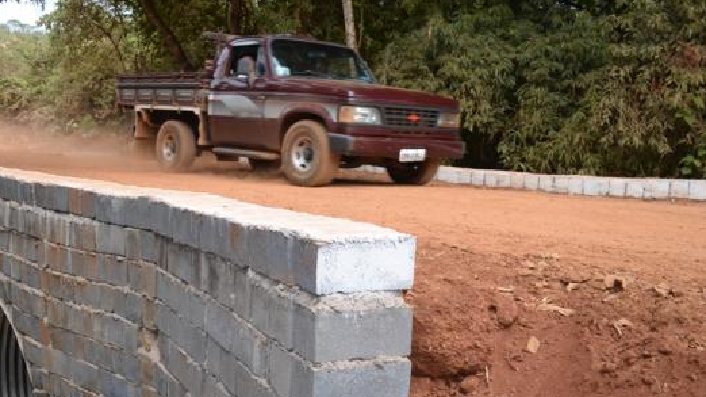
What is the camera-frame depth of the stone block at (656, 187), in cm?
926.6
